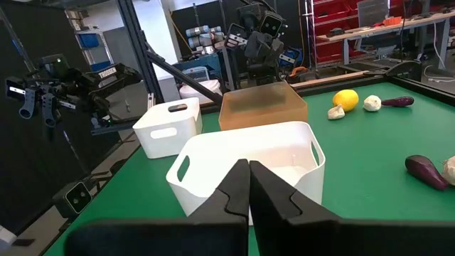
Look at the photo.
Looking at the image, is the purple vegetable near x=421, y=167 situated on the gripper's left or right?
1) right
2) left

1) right

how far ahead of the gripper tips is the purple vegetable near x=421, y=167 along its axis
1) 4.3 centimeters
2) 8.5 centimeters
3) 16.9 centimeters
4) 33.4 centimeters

3) 16.9 centimeters

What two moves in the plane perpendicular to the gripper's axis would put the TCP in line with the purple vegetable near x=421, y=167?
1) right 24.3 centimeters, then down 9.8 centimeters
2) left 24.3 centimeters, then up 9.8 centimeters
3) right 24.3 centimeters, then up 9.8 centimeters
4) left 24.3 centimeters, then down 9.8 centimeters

1) right 24.3 centimeters, then down 9.8 centimeters

